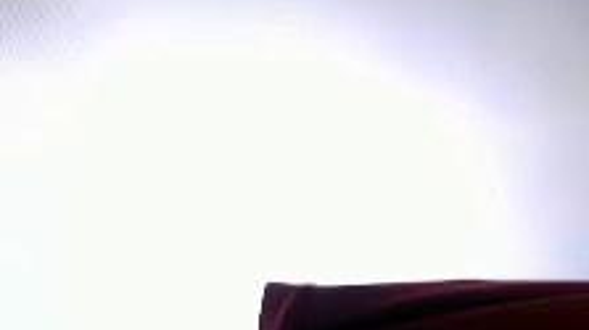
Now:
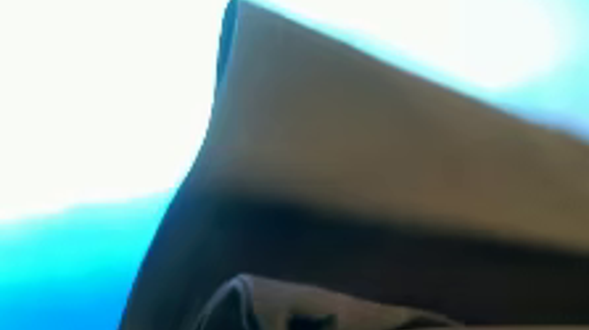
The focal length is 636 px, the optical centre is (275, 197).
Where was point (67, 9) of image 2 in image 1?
[203, 167]
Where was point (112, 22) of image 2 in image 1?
[235, 172]
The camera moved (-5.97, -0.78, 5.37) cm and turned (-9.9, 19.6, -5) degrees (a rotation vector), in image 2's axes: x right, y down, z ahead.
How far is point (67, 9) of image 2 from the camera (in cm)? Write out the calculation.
Same point in image 1: (203, 167)
Lens distortion: small
Without the rotation = (203, 167) rotated by (9.9, -19.6, 5) degrees = (-33, 27)
Parallax in x = -33 - 67 = -100 px
Pixels from centre = -33 - 275 = -308 px
Depth = (focal length * move right - pixels from centre * move ahead) / parallax = (636 * (-5.97) - (-308) * 5.37) / (-100) = (-3796.92 - (-1653.96)) / (-100) = -2142.96 / (-100) = 21.4 cm
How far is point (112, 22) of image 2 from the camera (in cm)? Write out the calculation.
Same point in image 1: (235, 172)
Lens distortion: small
Without the rotation = (235, 172) rotated by (9.9, -19.6, 5) degrees = (6, 38)
Parallax in x = 6 - 112 = -106 px
Pixels from centre = 6 - 275 = -269 px
Depth = (focal length * move right - pixels from centre * move ahead) / parallax = (636 * (-5.97) - (-269) * 5.37) / (-106) = (-3796.92 - (-1444.53)) / (-106) = -2352.39 / (-106) = 22.2 cm
